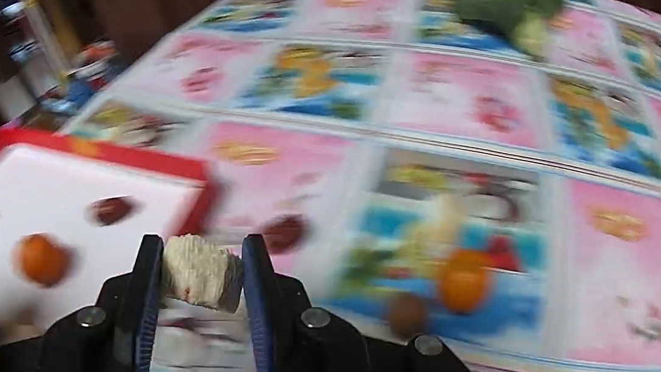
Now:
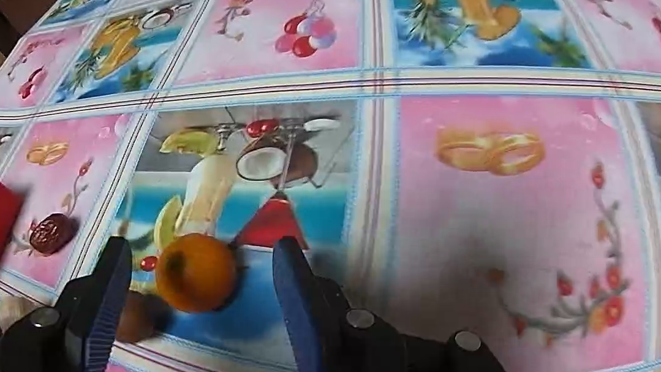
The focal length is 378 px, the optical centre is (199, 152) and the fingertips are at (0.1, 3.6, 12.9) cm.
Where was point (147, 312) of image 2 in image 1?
[405, 312]
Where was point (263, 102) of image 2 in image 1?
[477, 159]
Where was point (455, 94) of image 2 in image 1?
[598, 183]
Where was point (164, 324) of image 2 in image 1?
[422, 325]
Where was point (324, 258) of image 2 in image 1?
[538, 281]
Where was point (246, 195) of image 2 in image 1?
[476, 228]
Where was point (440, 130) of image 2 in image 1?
[592, 205]
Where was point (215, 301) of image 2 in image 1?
[468, 307]
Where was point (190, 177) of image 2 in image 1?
[425, 206]
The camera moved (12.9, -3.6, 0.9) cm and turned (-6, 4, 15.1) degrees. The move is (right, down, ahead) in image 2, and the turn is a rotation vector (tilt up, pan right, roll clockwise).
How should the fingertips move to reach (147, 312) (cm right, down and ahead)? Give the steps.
In image 1: (405, 312)
Lens distortion: too large to triangulate
Depth by eye ~ 14.7 cm
Right of the camera ~ -2.2 cm
Down from the camera ~ 6.7 cm
From the fingertips = (right, down, depth) - fingertips = (-2.2, 6.7, 14.7) - (0.1, 3.6, 12.9) = (-2.3, 3.1, 1.8) cm
Is that point where the fingertips would close? no
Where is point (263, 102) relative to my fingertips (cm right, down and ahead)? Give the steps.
In image 1: (477, 159)
Lens distortion: too large to triangulate
Depth by eye ~ 20.5 cm
Right of the camera = (x - centre x) * depth / focal length = (263 - 199) * 20.5 / 378 = 3.5 cm
Down from the camera = (y - centre y) * depth / focal length = (102 - 152) * 20.5 / 378 = -2.7 cm
From the fingertips = (right, down, depth) - fingertips = (3.5, -2.7, 20.5) - (0.1, 3.6, 12.9) = (3.4, -6.3, 7.6) cm
Is that point where the fingertips would close? no
